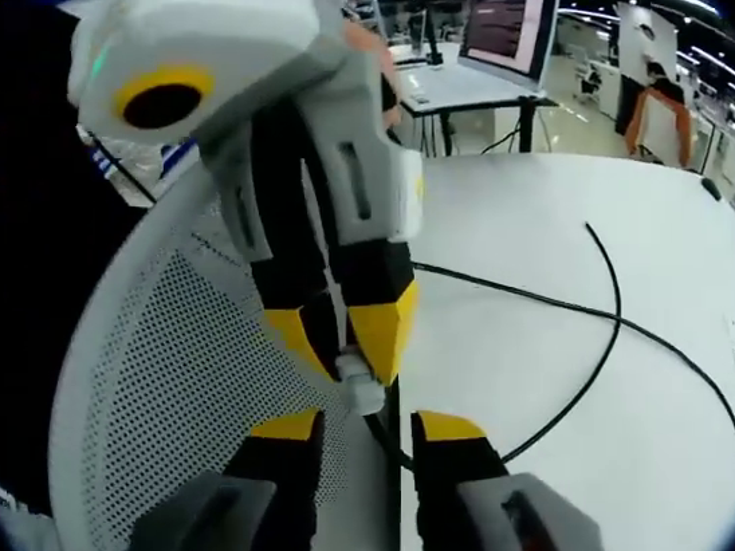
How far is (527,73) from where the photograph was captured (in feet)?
1.157

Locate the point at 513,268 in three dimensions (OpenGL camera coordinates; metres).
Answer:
(0.177, 0.010, -0.313)

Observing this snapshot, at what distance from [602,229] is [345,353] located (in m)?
0.435

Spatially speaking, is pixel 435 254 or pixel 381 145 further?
pixel 435 254

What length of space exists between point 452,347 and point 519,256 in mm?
154

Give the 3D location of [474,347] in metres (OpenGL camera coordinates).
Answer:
(0.107, -0.072, -0.264)

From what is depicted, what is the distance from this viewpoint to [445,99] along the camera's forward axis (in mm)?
371

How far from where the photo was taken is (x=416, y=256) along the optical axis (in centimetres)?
35.4

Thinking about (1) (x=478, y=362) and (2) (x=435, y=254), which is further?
(2) (x=435, y=254)

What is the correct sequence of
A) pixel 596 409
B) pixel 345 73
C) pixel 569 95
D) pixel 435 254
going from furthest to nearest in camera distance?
pixel 569 95
pixel 435 254
pixel 596 409
pixel 345 73

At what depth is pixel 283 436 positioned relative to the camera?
0.267 ft

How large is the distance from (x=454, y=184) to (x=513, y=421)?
1.197 feet

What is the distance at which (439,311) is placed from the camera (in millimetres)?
299

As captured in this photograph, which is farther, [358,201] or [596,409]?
[596,409]

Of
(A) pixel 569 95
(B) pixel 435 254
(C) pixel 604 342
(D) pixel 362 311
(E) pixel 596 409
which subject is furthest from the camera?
(A) pixel 569 95

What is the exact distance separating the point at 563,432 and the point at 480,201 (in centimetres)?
33.5

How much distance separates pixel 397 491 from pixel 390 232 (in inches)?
9.15

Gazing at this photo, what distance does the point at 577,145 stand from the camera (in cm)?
185.7

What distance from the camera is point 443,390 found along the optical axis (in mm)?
245

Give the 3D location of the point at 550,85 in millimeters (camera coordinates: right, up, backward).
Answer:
(2847, 3067, -3007)

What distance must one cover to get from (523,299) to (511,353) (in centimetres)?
6.9

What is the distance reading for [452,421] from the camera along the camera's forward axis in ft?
0.289

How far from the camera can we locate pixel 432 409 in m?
0.236
